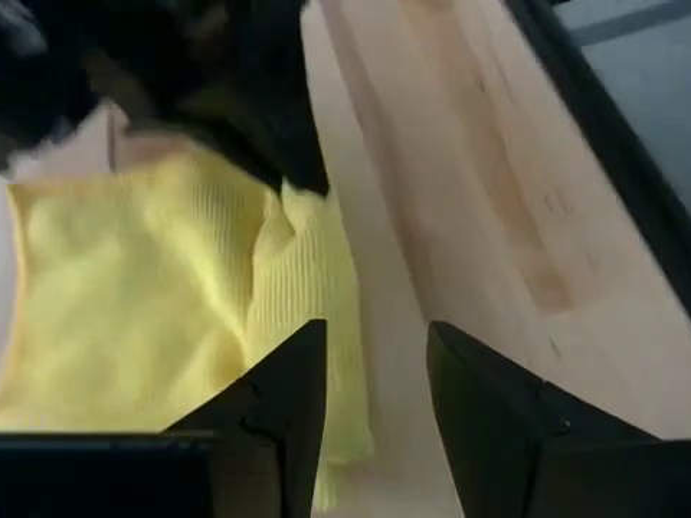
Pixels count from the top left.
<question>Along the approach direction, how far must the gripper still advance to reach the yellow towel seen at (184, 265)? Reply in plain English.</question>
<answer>That'd be 103 mm.</answer>
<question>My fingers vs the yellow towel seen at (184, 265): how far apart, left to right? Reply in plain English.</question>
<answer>Roughly 83 mm to the left.</answer>
